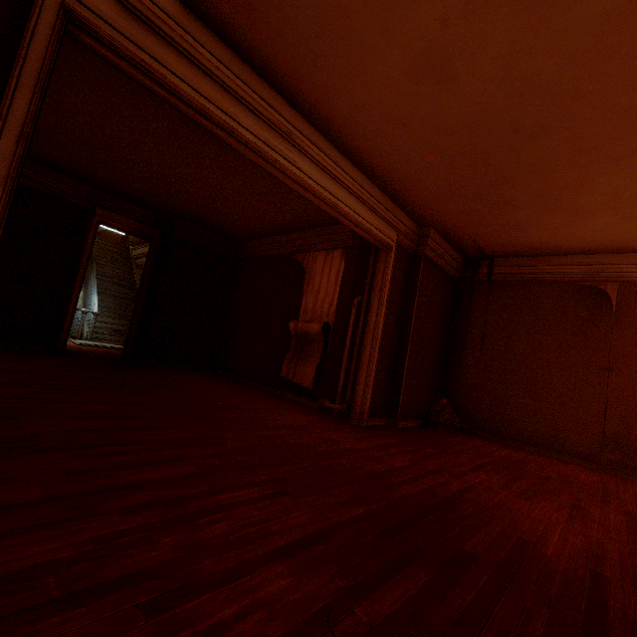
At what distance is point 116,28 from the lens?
2504 mm

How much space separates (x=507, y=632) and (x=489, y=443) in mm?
5211

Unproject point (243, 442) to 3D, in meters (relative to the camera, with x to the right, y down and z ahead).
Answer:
(-0.79, 1.30, 3.34)

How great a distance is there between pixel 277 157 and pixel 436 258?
410 centimetres

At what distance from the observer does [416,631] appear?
52.2 inches

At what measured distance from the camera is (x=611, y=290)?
19.1ft

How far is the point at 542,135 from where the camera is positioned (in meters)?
3.50

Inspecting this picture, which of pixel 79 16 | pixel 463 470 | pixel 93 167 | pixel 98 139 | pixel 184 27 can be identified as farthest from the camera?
pixel 93 167

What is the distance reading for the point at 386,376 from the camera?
19.4 ft

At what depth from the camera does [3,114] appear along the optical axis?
208cm

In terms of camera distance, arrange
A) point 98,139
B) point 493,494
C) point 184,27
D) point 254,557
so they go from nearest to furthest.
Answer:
point 254,557 < point 184,27 < point 493,494 < point 98,139

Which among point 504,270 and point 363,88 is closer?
point 363,88

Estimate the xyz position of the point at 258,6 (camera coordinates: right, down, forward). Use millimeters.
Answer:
(-513, -2656, 2711)

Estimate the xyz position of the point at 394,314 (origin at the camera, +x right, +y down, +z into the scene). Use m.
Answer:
(1.43, -0.08, 5.96)

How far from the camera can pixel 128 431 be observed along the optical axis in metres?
3.02

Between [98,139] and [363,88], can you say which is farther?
[98,139]

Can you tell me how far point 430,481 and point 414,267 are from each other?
4127 millimetres

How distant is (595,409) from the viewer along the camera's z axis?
562 centimetres

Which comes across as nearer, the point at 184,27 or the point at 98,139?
the point at 184,27

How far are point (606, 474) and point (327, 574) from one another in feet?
19.8

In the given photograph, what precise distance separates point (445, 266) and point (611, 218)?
8.88ft

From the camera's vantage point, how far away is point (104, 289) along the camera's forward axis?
12.6 metres

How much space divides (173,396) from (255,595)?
13.2ft
